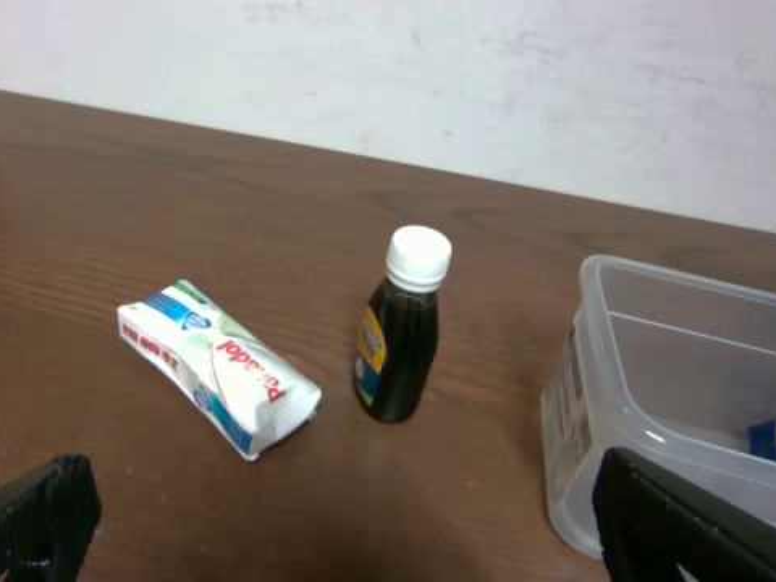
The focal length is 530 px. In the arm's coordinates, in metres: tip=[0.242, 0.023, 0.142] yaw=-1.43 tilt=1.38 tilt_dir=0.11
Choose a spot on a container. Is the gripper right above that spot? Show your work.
Container: pixel (702, 356)
Where the gripper would land: below the picture
Offset right in the picture ≈ 0.228 m
Offset up in the picture ≈ 0.160 m
Picture right, in the arm's axes = (cos(yaw), sin(yaw)) = (cos(-1.43), sin(-1.43)) = (0.140, -0.990)
Picture up, in the arm's axes = (-sin(yaw), cos(yaw)) = (0.990, 0.140)
Move = offset right * picture right + offset up * picture up = 0.228 * (0.140, -0.990) + 0.160 * (0.990, 0.140) = (0.190, -0.203) m
Goal = tip + move = (0.242, 0.023) + (0.190, -0.203) = (0.432, -0.180) m
Length of the move = sqrt(0.190^2 + (-0.203)^2) = 0.278 m
Lined up (within 0.02 m)? 0.278 >= 0.02, so no
